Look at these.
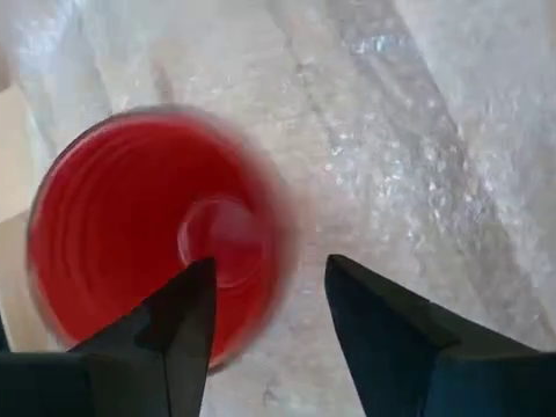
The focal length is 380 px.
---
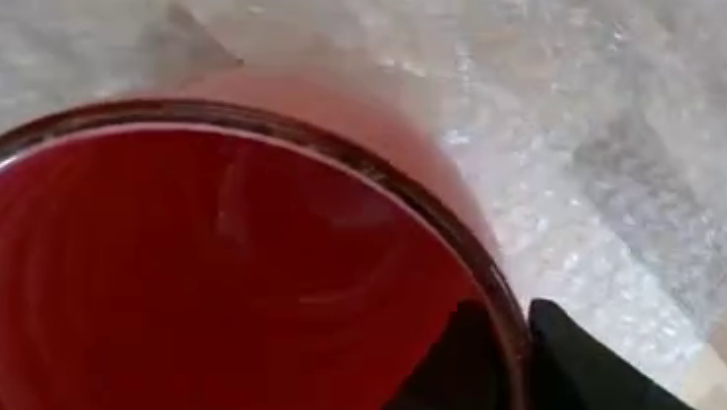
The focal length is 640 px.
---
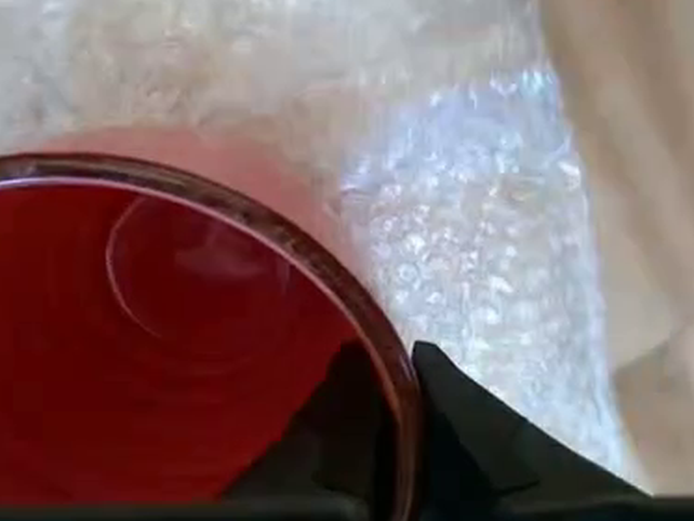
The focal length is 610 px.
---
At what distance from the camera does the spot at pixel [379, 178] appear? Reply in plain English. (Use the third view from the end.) Relative to the camera, the spot at pixel [379, 178] sits at a depth of 20.3 cm.
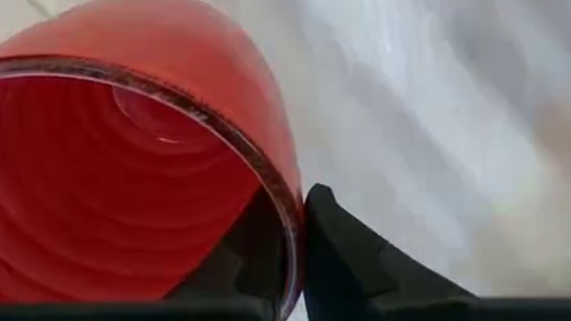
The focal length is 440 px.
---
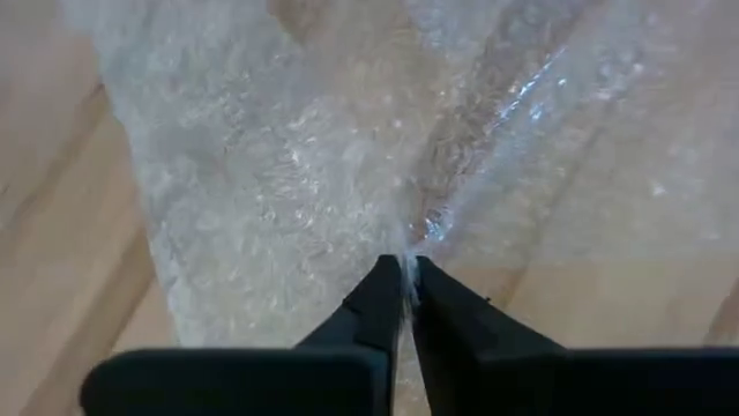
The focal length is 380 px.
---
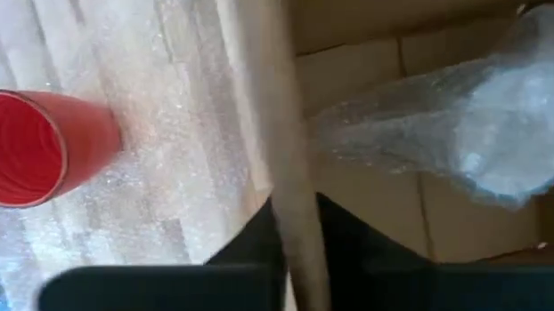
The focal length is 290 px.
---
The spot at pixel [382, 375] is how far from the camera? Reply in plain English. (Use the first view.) The camera sees the spot at pixel [382, 375] at a depth of 7.7 cm.
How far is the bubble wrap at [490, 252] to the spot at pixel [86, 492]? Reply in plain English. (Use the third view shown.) Measured in 3D, the distance from the bubble wrap at [490, 252] to the spot at pixel [86, 492] is 12.1 cm.
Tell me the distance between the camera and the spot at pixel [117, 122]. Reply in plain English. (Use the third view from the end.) Along the camera's viewing axis, the spot at pixel [117, 122] is 14.9 cm out.
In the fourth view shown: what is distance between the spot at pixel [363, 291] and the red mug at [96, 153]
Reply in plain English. Measured point to point, the spot at pixel [363, 291] and the red mug at [96, 153] are 11.1 cm apart.
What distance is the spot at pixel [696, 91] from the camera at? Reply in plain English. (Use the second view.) From the lens, the spot at pixel [696, 91] is about 20.1 cm away.
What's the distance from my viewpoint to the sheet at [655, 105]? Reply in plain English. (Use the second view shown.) Looking through the camera, the sheet at [655, 105] is about 20.2 cm away.
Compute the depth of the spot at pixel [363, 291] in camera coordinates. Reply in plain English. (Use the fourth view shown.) As far as I can tell, the spot at pixel [363, 291] is 6.2 cm from the camera.
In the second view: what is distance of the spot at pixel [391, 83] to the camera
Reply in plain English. The spot at pixel [391, 83] appears at a camera distance of 19.2 cm.
